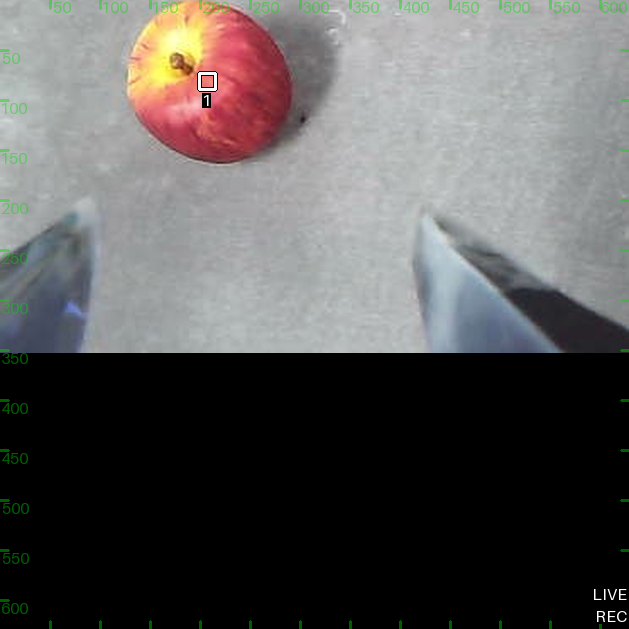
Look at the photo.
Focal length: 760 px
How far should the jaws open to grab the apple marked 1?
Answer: Around 7.7 centimeters, I'd say.
